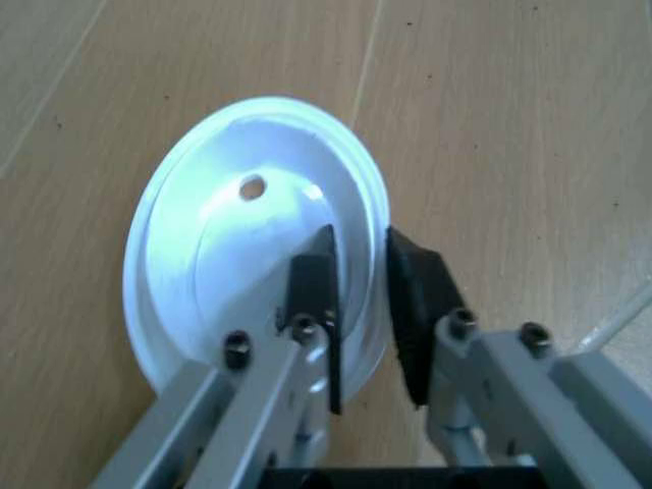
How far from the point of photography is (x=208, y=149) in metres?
0.14

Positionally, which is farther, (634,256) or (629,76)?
(629,76)

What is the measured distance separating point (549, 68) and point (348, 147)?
0.11 metres

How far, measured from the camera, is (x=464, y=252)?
135 millimetres

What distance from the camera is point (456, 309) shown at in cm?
9.3

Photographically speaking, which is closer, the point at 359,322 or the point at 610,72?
the point at 359,322

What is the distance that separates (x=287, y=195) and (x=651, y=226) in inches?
6.01

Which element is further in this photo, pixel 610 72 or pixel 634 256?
pixel 610 72

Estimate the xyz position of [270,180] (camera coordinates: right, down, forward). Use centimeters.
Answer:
(-2.4, -2.3, 15.0)

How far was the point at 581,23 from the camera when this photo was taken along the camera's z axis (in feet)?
0.55

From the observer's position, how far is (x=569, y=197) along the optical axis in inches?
5.58

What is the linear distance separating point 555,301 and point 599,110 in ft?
0.26

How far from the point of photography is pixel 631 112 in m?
0.15

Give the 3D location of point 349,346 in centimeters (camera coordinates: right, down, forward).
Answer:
(1.0, 2.8, 12.7)

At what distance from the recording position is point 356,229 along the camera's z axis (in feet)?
0.46

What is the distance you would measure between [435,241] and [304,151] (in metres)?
0.06

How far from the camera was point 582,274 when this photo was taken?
0.13m
